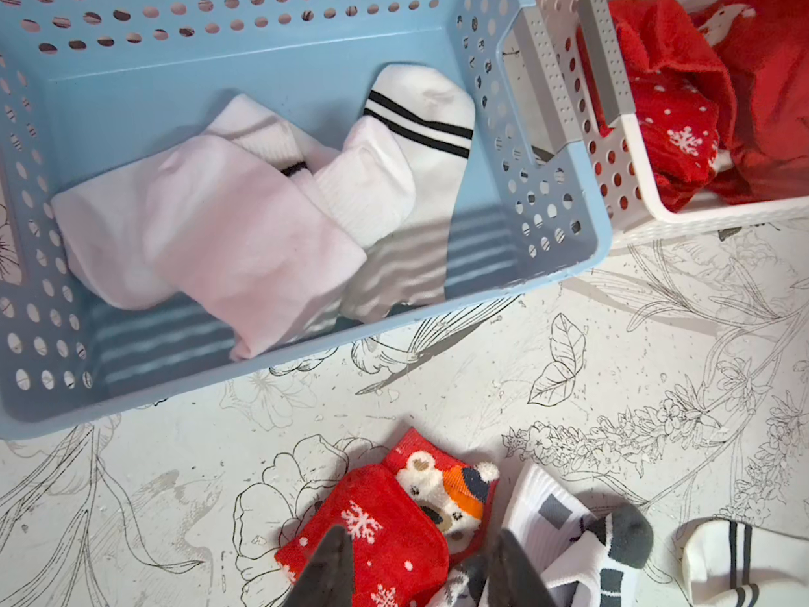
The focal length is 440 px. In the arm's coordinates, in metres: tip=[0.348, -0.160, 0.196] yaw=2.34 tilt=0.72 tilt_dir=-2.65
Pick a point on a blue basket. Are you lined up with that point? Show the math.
Blue basket: pixel (95, 39)
Where the gripper would land, going straight down: (352, 459)
Gap right in the picture ≈ -0.157 m
Gap up in the picture ≈ 0.223 m
Picture right, in the arm's axes = (cos(yaw), sin(yaw)) = (cos(2.34), sin(2.34)) = (-0.696, 0.718)
Picture up, in the arm's axes = (-sin(yaw), cos(yaw)) = (-0.718, -0.696)
Move = gap right × picture right + gap up × picture up = -0.157 × (-0.696, 0.718) + 0.223 × (-0.718, -0.696) = (-0.051, -0.268) m
Target = tip + move = (0.348, -0.160) + (-0.051, -0.268) = (0.297, -0.428) m
Distance to move = √((-0.051)² + (-0.268)²) = 0.273 m
Lined up (within 0.02 m)? 0.273 ≥ 0.02, so no
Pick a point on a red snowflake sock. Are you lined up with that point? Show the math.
Red snowflake sock: pixel (450, 487)
Where the gripper would land, going straight down: (352, 459)
Gap right in the picture ≈ 0.060 m
Gap up in the picture ≈ -0.016 m
Picture right, in the arm's axes = (cos(yaw), sin(yaw)) = (cos(2.34), sin(2.34)) = (-0.696, 0.718)
Picture up, in the arm's axes = (-sin(yaw), cos(yaw)) = (-0.718, -0.696)
Move = gap right × picture right + gap up × picture up = 0.060 × (-0.696, 0.718) + (-0.016) × (-0.718, -0.696) = (-0.030, 0.054) m
Target = tip + move = (0.348, -0.160) + (-0.030, 0.054) = (0.318, -0.106) m
Distance to move = √((-0.030)² + 0.054²) = 0.062 m
Lined up (within 0.02 m)? 0.062 ≥ 0.02, so no
